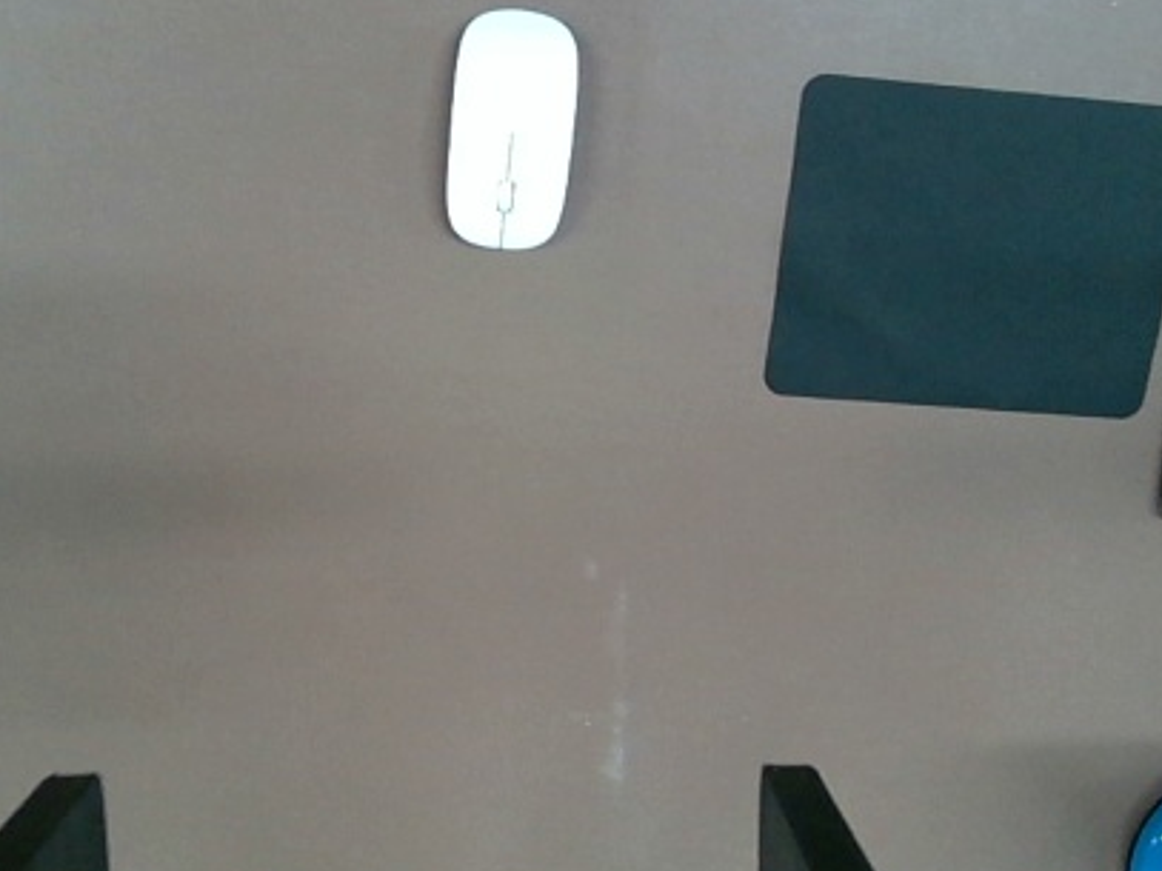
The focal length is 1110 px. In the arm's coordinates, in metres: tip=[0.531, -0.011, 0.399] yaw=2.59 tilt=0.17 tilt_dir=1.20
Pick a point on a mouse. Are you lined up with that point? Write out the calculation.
Mouse: pixel (515, 58)
Going straight down, the gripper lands at: (461, 293)
Offset right in the image ≈ 0.029 m
Offset up in the image ≈ 0.113 m
Image right, in the arm's axes = (cos(yaw), sin(yaw)) = (cos(2.59), sin(2.59)) = (-0.852, 0.524)
Image up, in the arm's axes = (-sin(yaw), cos(yaw)) = (-0.524, -0.852)
Move = offset right · image right + offset up · image up = 0.029 · (-0.852, 0.524) + 0.113 · (-0.524, -0.852) = (-0.084, -0.081) m
New position = tip + move = (0.531, -0.011) + (-0.084, -0.081) = (0.447, -0.092) m
Distance to move = √((-0.084)² + (-0.081)²) = 0.117 m
Lined up (within 0.02 m)? 0.117 ≥ 0.02, so no
